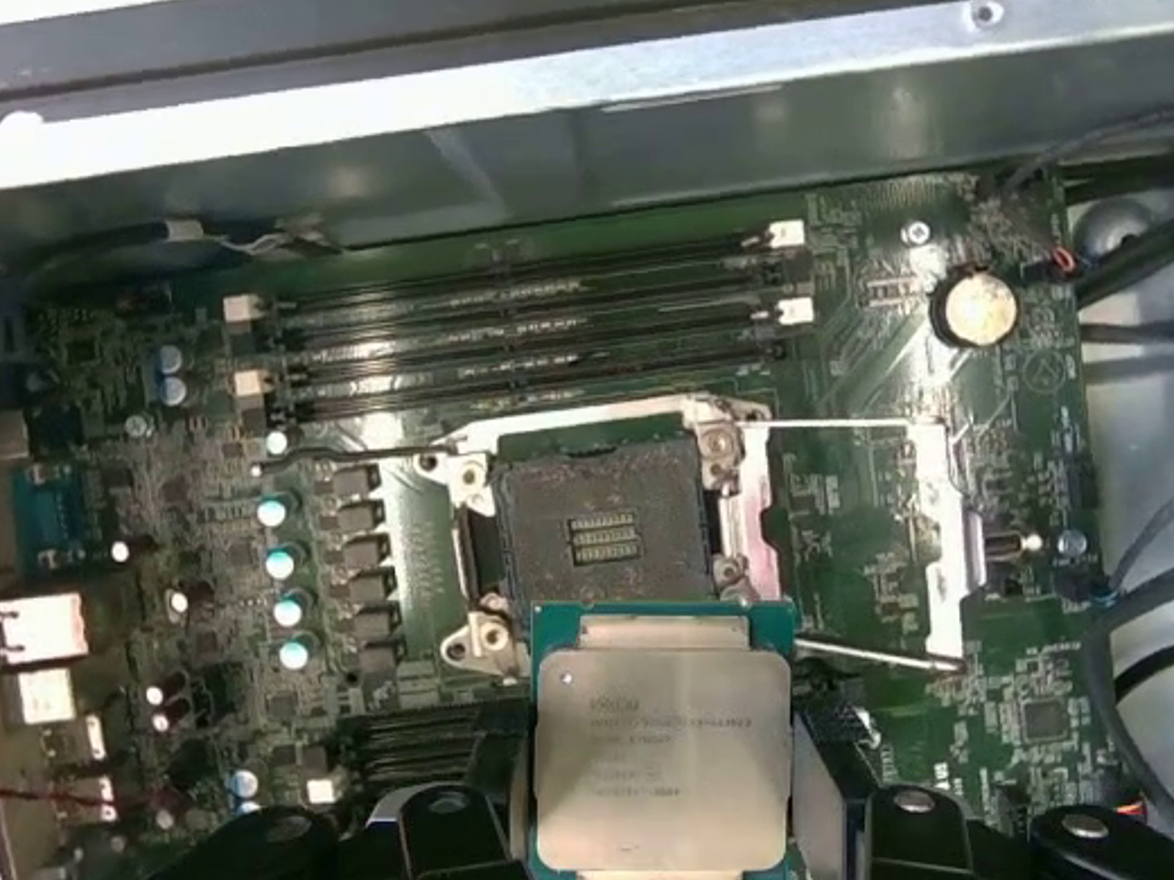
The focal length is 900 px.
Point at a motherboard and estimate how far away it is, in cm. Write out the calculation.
Position in the image: (308, 484)
Opposite edges: (17, 583), (1092, 492)
Apparent size = sqrt((1092 - 17)^2 + (583 - 492)^2) = 1079 px
Physical size: about 30.4 cm
Depth = focal length * physical size / apparent size = 900 * 30.4 / 1079 = 25.4 cm
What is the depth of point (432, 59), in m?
0.106
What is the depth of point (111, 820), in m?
0.251
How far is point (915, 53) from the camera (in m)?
0.107
